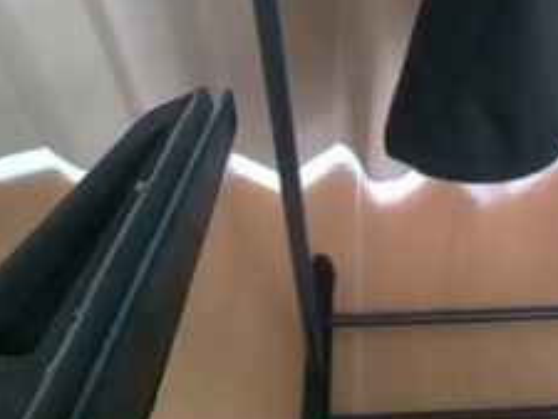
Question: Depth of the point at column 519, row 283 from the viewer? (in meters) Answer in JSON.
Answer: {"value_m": 1.313}

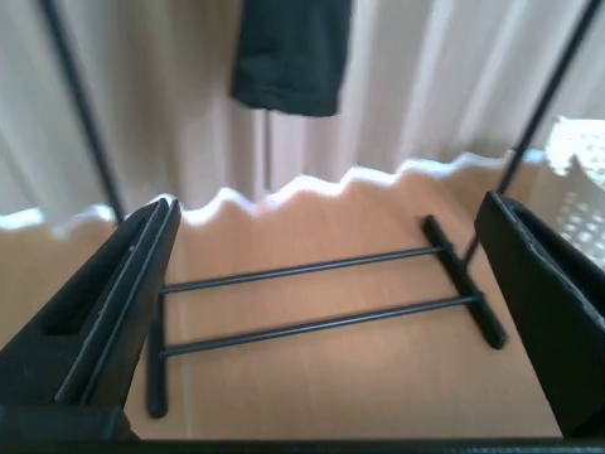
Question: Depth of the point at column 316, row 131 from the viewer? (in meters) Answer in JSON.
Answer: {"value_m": 1.187}

